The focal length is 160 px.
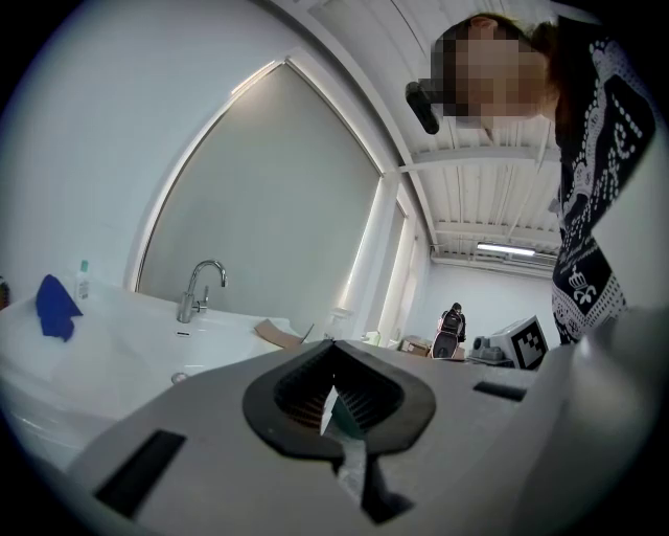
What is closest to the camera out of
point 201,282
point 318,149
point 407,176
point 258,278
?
point 201,282

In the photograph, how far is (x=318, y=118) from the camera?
1150 millimetres

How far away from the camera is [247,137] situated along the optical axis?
76.7cm

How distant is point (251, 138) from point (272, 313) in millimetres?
1211

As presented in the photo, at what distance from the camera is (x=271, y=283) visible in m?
1.048

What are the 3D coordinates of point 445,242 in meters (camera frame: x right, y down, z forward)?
(3.098, -0.497, 3.812)

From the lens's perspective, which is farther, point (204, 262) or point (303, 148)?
point (303, 148)

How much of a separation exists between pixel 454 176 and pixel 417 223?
1228 millimetres

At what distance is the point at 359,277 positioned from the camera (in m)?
1.808

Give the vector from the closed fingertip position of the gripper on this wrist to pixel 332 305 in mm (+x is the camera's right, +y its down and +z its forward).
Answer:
(-24, 420, 1497)

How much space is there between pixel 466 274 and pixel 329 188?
14.668ft

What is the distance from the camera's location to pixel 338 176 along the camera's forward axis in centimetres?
143.9

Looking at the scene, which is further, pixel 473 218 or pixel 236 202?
pixel 473 218

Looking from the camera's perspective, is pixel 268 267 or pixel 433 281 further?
pixel 433 281

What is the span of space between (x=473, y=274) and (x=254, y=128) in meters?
5.308

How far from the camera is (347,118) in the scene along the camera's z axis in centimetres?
135.9

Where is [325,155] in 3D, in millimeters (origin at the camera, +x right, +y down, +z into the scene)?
(-81, -965, 1286)

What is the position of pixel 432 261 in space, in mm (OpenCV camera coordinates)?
(2927, 30, 4247)

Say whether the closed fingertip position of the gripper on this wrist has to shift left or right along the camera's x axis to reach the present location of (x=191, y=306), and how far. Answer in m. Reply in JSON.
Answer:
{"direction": "left", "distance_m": 0.585}

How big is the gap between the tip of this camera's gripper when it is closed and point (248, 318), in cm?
83.9

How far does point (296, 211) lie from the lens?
1.142m

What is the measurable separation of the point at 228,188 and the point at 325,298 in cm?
121.1

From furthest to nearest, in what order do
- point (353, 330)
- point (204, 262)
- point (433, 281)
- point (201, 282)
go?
point (433, 281)
point (353, 330)
point (201, 282)
point (204, 262)

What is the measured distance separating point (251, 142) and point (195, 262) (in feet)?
2.621

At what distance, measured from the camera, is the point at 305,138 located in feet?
3.603

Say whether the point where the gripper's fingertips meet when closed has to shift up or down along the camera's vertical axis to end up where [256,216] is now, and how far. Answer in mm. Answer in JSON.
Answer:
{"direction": "up", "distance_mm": 333}

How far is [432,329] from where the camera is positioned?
3.683 metres
